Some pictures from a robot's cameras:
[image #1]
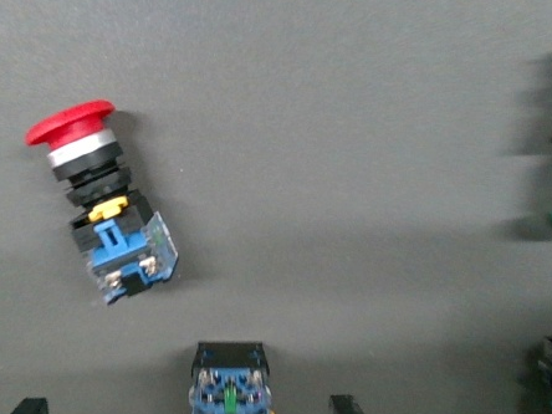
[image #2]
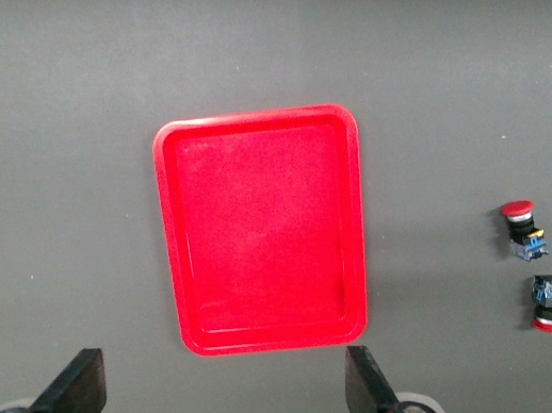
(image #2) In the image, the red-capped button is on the right.
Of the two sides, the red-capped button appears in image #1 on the left.
